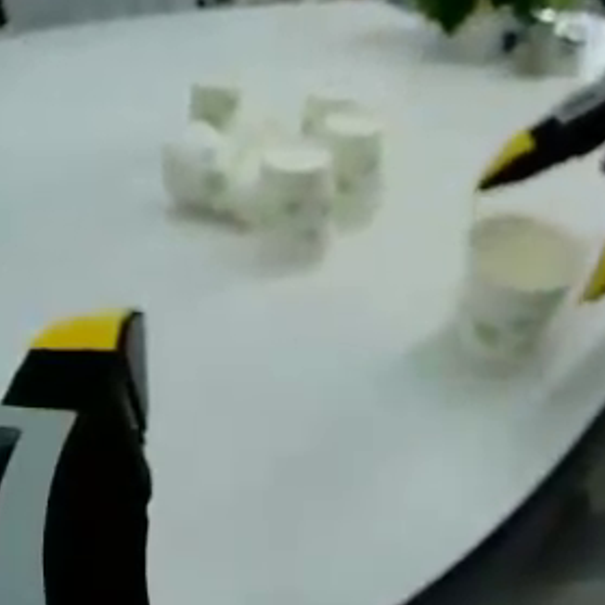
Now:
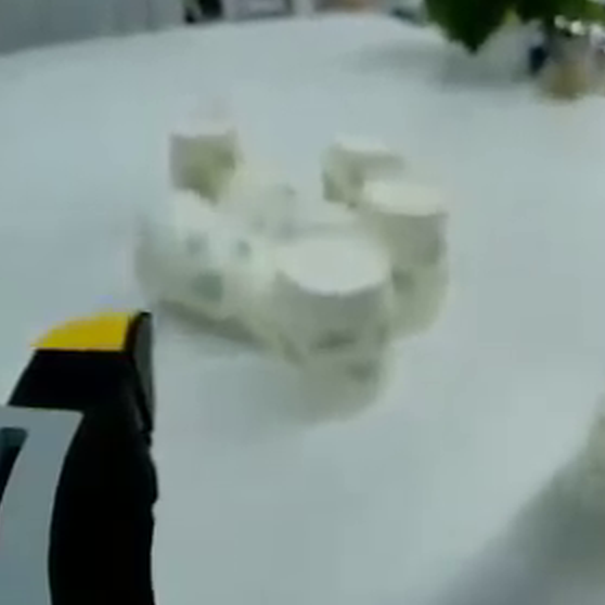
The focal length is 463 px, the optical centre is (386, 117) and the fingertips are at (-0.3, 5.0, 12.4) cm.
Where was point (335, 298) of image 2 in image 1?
[292, 177]
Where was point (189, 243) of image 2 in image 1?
[203, 154]
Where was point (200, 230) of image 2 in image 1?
[211, 147]
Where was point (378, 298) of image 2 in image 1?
[320, 179]
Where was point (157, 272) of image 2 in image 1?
[179, 176]
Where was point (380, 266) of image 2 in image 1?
[323, 158]
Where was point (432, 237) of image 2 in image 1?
[370, 154]
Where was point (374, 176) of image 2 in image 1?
[334, 112]
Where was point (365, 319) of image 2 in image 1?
[310, 191]
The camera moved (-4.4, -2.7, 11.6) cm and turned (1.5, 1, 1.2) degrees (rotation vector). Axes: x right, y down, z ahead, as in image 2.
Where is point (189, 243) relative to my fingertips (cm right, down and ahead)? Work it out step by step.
In image 1: (203, 154)
Lens distortion: too large to triangulate
Depth by eye ≈ 23.0 cm
Right of the camera ≈ -10.8 cm
Down from the camera ≈ 6.9 cm
Offset = (right, down, depth) - fingertips = (-10.8, 6.9, 23.0) - (-0.3, 5.0, 12.4) = (-10.5, 1.9, 10.6) cm
Would closing now pinch that exact spot? no
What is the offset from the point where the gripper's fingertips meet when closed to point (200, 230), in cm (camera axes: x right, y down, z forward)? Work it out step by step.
In image 1: (211, 147)
Lens distortion: too large to triangulate
Depth by eye ≈ 23.8 cm
Right of the camera ≈ -10.4 cm
Down from the camera ≈ 6.3 cm
Offset = (right, down, depth) - fingertips = (-10.4, 6.3, 23.8) - (-0.3, 5.0, 12.4) = (-10.1, 1.3, 11.4) cm
Would closing now pinch that exact spot? no
